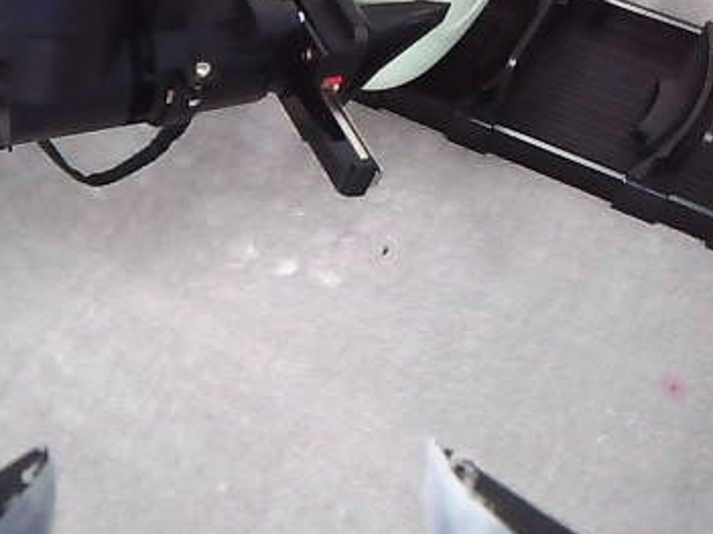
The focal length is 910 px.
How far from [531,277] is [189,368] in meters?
0.19

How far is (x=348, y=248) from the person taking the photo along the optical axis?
510mm

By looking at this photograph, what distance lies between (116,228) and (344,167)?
8.85 inches

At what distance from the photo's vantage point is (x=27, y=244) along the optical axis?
51.8 centimetres

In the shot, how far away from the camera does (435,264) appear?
1.654ft

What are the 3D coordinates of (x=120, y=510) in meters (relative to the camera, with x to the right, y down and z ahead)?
(-0.120, 0.125, 0.456)

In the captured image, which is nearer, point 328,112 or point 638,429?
point 328,112

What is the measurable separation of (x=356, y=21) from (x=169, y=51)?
0.07 metres

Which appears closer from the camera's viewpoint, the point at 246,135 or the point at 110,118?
the point at 110,118

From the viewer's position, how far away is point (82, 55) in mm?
289

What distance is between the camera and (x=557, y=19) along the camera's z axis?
551 mm

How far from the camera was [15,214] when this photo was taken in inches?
20.73

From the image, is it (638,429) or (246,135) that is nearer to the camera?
(638,429)

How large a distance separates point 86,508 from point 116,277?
0.13 m

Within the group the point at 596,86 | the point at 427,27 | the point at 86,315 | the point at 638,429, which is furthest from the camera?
the point at 596,86

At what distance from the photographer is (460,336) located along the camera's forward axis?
0.49m

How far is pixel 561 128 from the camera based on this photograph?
0.53 metres

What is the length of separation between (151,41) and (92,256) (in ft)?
0.78

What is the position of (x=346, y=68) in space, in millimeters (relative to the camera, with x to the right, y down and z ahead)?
(-4, -73, 342)

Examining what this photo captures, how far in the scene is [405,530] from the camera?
448mm

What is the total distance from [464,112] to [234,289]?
0.522ft

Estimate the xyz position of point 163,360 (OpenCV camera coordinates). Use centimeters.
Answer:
(-10.4, 5.1, 48.7)

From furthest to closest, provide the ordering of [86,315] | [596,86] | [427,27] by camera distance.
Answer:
[596,86] > [86,315] > [427,27]
